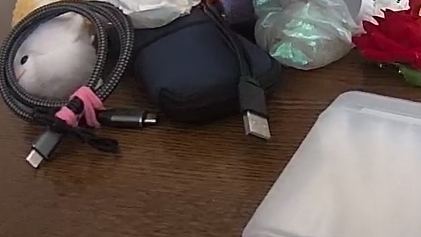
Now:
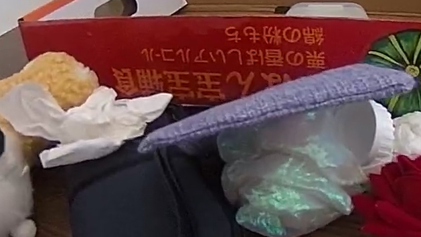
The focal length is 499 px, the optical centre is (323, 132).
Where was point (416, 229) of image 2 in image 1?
[399, 50]
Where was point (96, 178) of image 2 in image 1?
[156, 37]
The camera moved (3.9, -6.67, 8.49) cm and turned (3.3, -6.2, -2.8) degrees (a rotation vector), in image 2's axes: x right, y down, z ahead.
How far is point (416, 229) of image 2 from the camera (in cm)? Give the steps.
Same point in image 1: (399, 50)
Lens distortion: small
With the camera's turn undone = (399, 50) rotated by (-3.3, 6.2, 2.8) degrees = (458, 83)
Parallax in y = 83 - 229 = -146 px
Pixels from centre = 83 - 132 = -49 px
Depth = (focal length × move down - pixels from centre × move ahead) / parallax = (499 × (-6.67) - (-49) × 8.49) / (-146) = (-3328.33 - (-416.01)) / (-146) = -2912.32 / (-146) = 19.9 cm
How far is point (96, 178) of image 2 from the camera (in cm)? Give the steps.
Same point in image 1: (156, 37)
Lens distortion: too large to triangulate
Depth by eye ≈ 21.7 cm
